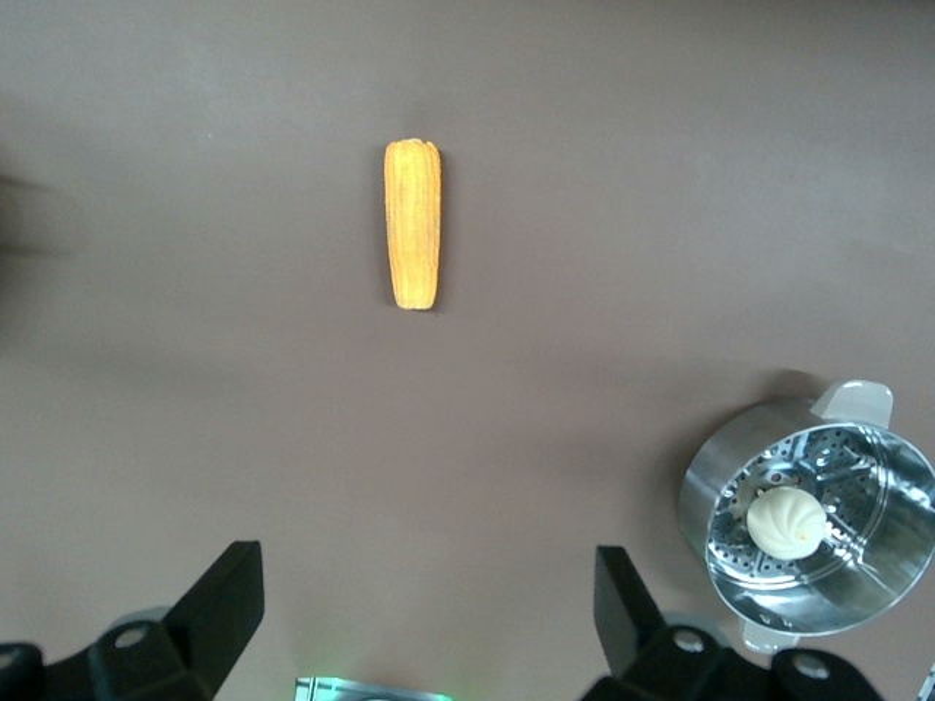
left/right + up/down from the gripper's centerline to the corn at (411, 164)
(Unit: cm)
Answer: 3.9 cm to the left, then 18.6 cm up
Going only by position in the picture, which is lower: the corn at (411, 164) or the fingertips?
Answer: the fingertips
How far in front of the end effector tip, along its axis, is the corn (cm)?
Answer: 35.7 cm
